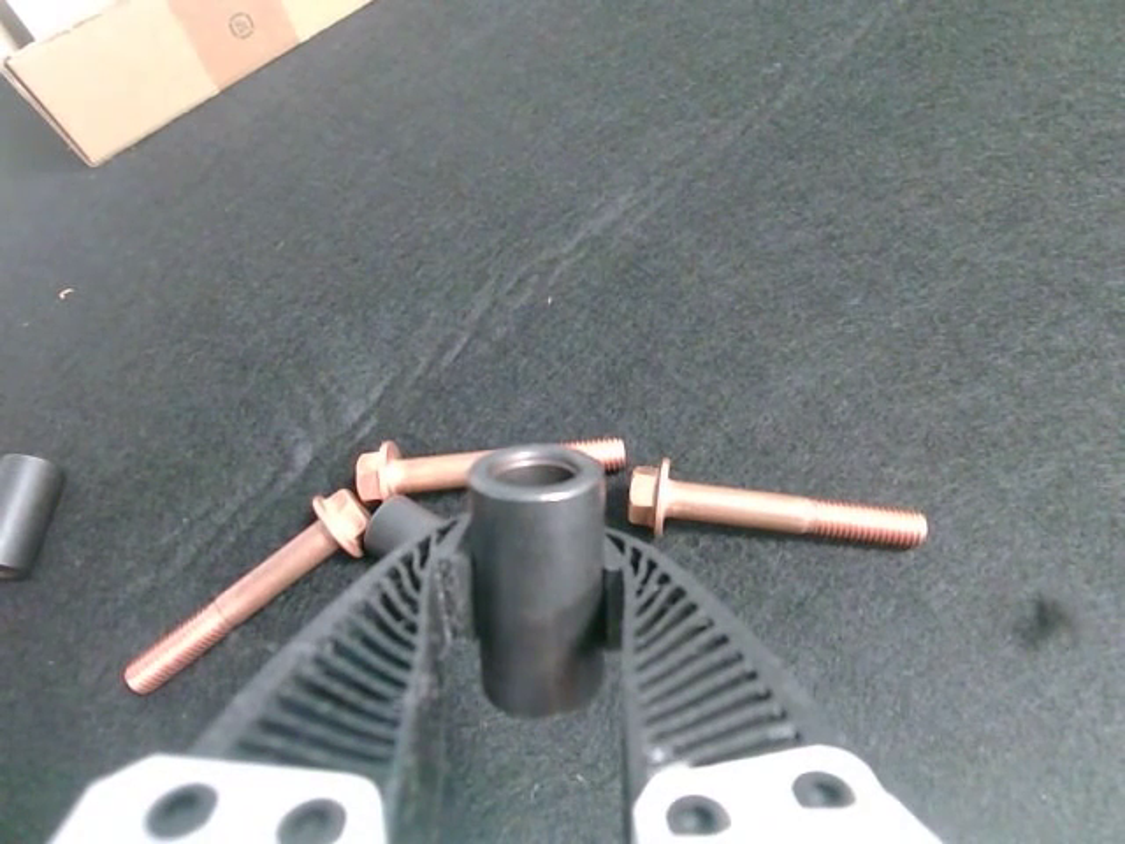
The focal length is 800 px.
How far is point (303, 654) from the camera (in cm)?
9.5
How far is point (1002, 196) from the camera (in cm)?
25.9
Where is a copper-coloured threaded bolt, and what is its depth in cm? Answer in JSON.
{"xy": [658, 500], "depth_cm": 20.8}
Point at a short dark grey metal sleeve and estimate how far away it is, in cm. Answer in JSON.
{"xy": [537, 496], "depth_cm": 10.9}
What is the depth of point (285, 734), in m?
0.085
